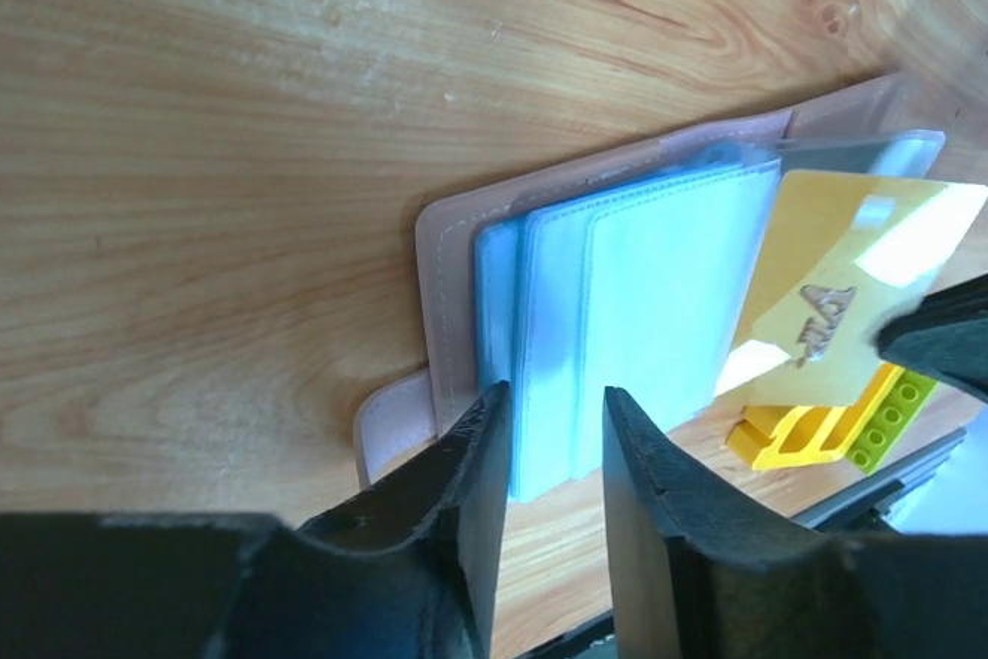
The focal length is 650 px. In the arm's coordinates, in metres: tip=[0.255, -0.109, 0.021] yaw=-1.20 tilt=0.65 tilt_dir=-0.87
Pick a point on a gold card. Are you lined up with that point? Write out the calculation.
Gold card: at (863, 234)
Where the gripper would land if lowered vertically: (546, 388)
Gap right in the image ~ 0.089 m
Gap up in the image ~ 0.021 m
Image right, in the arm's axes = (cos(yaw), sin(yaw)) = (cos(-1.20), sin(-1.20)) = (0.362, -0.932)
Image up, in the arm's axes = (-sin(yaw), cos(yaw)) = (0.932, 0.362)
Move = gap right * image right + gap up * image up = 0.089 * (0.362, -0.932) + 0.021 * (0.932, 0.362) = (0.052, -0.075) m
New position = tip + move = (0.255, -0.109) + (0.052, -0.075) = (0.307, -0.184) m
Length of the move = sqrt(0.052**2 + (-0.075)**2) = 0.091 m
Lined up (within 0.02 m)? 0.091 >= 0.02, so no
